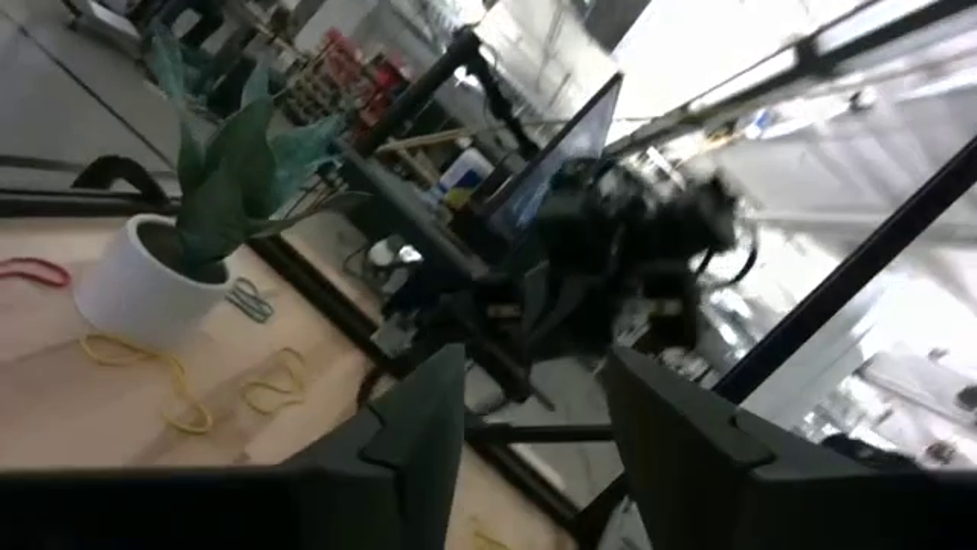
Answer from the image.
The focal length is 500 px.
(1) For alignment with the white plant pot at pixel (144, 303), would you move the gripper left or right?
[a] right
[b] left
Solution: b
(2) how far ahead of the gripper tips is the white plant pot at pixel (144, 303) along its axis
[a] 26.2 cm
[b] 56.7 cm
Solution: a
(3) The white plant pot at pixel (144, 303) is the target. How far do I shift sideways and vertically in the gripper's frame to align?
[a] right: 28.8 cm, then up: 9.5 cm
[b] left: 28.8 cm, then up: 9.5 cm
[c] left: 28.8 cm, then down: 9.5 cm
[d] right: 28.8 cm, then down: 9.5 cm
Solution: c
